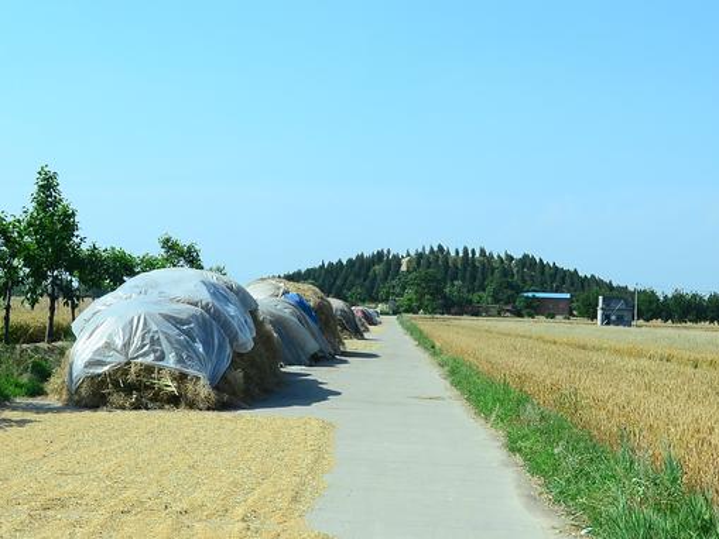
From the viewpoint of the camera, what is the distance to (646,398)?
13906mm

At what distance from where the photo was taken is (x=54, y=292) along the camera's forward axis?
28040 millimetres

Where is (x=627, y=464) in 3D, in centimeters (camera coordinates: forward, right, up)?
(824, 233, -170)

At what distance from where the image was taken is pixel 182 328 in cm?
1708

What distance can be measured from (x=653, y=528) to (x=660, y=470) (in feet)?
6.77

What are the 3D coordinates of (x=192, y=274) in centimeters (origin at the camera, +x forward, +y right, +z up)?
(2125, -367, -11)

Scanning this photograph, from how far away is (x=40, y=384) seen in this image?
706 inches

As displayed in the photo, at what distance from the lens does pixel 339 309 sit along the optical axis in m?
51.9

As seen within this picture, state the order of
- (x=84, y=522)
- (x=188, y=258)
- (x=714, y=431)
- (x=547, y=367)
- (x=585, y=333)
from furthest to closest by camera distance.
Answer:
(x=585, y=333), (x=188, y=258), (x=547, y=367), (x=714, y=431), (x=84, y=522)

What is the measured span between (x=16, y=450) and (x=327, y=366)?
59.8 ft

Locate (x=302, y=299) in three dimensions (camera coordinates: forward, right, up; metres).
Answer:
(33.72, -1.98, -1.07)

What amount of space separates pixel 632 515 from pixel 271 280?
1161 inches

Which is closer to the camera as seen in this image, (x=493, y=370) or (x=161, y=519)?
(x=161, y=519)

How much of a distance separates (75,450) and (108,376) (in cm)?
531

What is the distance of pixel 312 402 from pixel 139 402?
3.33 metres

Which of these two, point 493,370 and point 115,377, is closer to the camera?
point 115,377

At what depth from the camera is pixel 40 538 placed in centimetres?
676

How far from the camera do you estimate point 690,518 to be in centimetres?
634

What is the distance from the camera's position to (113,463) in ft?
32.9

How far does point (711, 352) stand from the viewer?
3642 cm

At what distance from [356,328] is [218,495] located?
4436 cm

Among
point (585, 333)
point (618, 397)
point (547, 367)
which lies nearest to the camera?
point (618, 397)

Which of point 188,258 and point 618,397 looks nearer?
point 618,397
